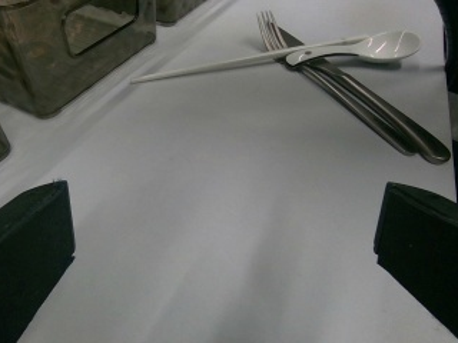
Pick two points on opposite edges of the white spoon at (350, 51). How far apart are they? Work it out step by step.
Physical size ≈ 12.7 cm
Edges: (288, 61), (420, 42)
Size in pixels = √((420 - 288)² + (61 - 42)²) = 133 px
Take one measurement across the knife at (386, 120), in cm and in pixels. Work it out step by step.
Physical size ≈ 13.5 cm
Edges: (307, 63), (443, 162)
Size in pixels = √((443 - 307)² + (162 - 63)²) = 168 px
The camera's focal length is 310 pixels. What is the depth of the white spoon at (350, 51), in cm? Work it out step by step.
Distance = focal length × physical size / size in pixels = 310 × 12.7 / 133 = 29.6 cm
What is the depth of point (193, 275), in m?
0.153
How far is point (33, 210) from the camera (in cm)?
7.0
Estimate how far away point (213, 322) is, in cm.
13.9
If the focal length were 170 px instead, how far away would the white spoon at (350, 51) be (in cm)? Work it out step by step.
Distance = focal length × physical size / size in pixels = 170 × 12.7 / 133 = 16.2 cm
